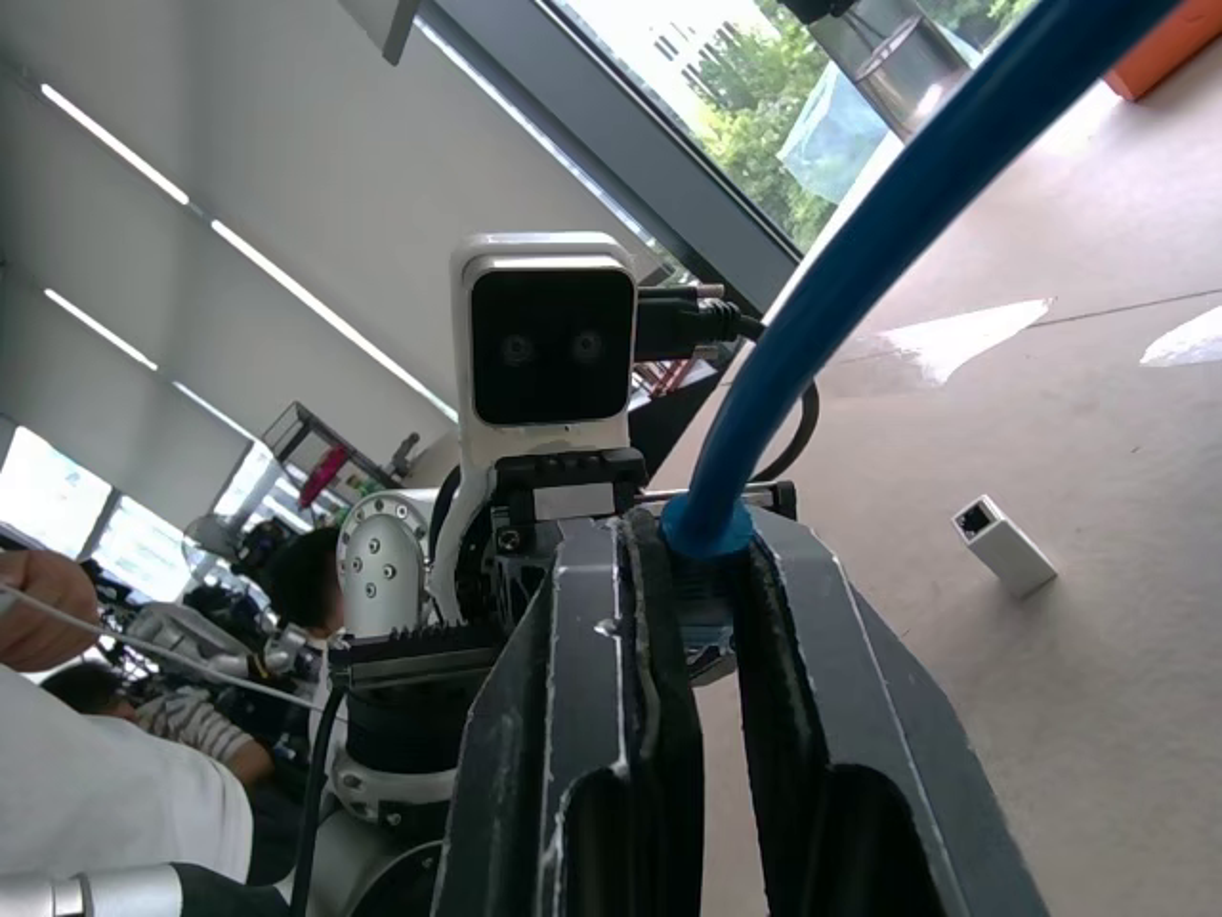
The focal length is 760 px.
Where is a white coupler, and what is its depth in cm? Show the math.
Pixel: (1001, 545)
Opposite edges: (986, 564), (1020, 531)
Size in pixels = sqrt((1020 - 986)^2 + (564 - 531)^2) = 47 px
Actual size: about 1.7 cm
Distance = focal length * actual size / size in pixels = 760 * 1.7 / 47 = 27.5 cm
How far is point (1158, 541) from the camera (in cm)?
23.9
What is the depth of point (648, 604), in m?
0.074
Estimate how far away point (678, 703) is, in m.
0.065
